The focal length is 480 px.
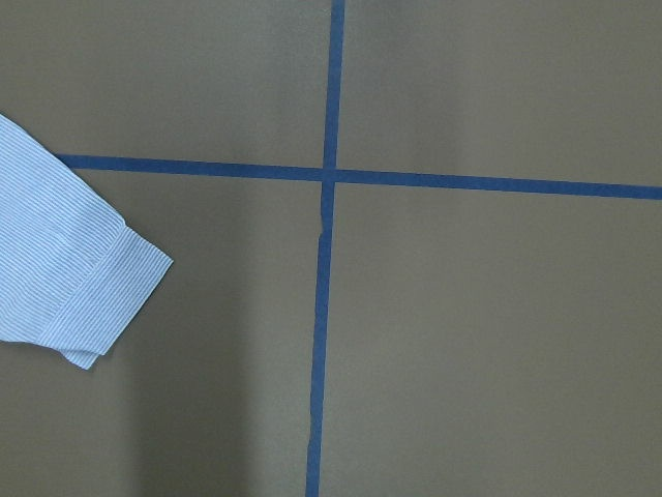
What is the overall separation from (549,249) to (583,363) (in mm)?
95

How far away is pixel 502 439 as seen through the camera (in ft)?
1.23

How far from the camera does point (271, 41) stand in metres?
0.36

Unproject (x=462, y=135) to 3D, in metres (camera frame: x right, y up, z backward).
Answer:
(0.100, 0.085, -0.366)

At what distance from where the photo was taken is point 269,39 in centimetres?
36.0

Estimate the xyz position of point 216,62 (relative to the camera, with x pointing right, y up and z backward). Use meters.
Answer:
(-0.087, 0.138, -0.358)

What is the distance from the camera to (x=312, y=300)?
364mm

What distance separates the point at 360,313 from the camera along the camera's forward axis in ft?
1.20

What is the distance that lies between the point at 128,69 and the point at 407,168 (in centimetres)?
22.1

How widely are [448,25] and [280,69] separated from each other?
0.433 feet

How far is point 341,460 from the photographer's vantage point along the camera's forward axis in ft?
1.21

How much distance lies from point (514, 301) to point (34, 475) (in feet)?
1.28

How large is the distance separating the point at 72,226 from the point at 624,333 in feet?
1.41

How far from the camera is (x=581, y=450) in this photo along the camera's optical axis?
0.38 metres

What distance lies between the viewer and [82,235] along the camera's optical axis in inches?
13.96

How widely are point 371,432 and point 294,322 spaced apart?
10.4 cm

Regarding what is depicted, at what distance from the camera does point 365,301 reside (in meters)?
0.37

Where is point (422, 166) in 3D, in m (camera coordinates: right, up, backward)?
(0.069, 0.062, -0.365)
